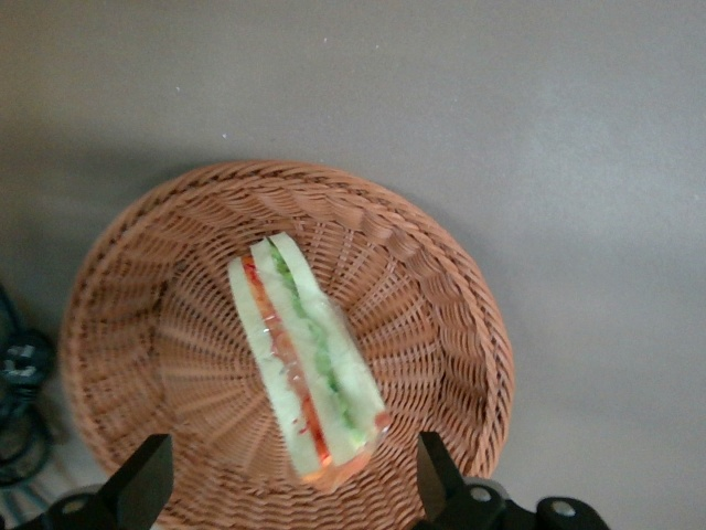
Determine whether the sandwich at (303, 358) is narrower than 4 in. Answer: Yes
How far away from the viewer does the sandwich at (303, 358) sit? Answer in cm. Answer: About 21.8 cm
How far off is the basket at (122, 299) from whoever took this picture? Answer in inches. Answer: About 11.4 in
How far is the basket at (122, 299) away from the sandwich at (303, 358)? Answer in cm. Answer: About 15.3 cm
